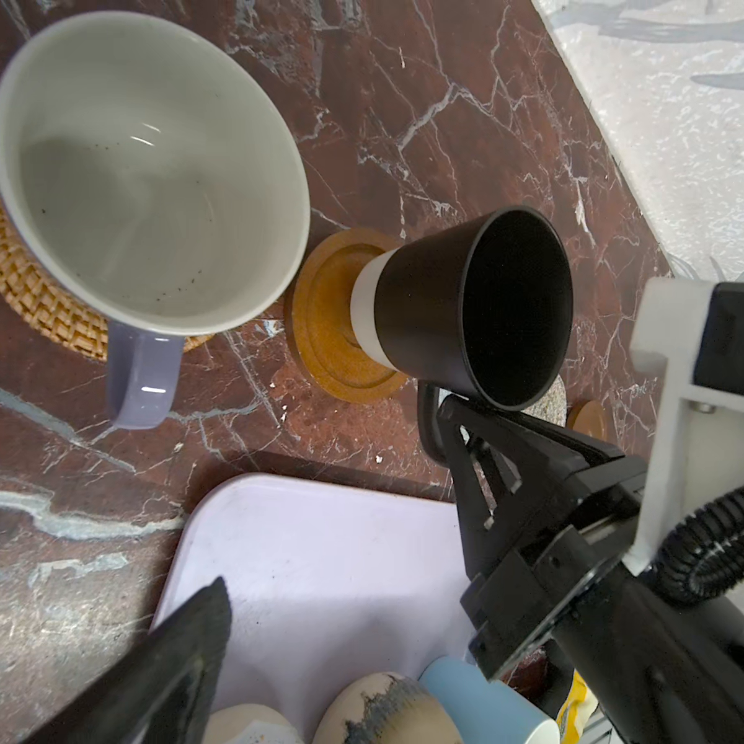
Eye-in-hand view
**Do you need to move left to be aligned with the lavender cup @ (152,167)? Yes or no?**
Yes

**I need to center on the brown wooden coaster @ (324,341). Shift left or right?**
Left

**Gripper-to-rattan coaster @ (17,283) alignment offset, please.**
Left 16 cm and up 4 cm

**Vertically, in the tool's frame, how far is it from the tool tip's line to the lavender cup?**
Up 8 cm

**Along the gripper's forward direction, how far do the fingertips have left to the rattan coaster @ (17,283)?**
11 cm

**What is the projected distance from the fingertips to the brown wooden coaster @ (324,341) along the approach direction?**
18 cm

**What's the camera depth reading for the lavender cup?**
19 cm

